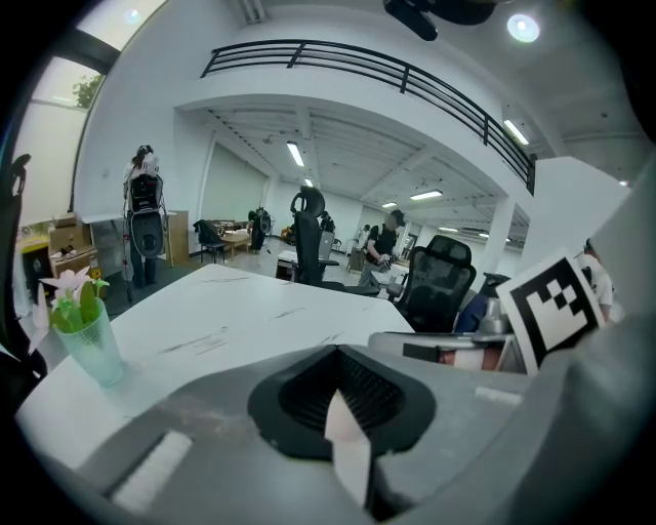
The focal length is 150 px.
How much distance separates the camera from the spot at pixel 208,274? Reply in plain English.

Depth: 42.1 cm.

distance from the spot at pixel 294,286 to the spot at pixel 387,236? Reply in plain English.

Just about 180.1 cm.

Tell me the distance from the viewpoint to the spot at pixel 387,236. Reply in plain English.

Somewhere near 201.4 cm.

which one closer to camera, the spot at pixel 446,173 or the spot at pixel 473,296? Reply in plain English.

Looks like the spot at pixel 473,296.

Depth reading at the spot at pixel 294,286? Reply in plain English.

Roughly 52.8 cm.

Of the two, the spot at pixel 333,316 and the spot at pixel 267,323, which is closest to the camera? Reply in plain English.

The spot at pixel 267,323 is nearer the lens.

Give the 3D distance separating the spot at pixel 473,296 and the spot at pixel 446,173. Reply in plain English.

roughly 245.1 cm

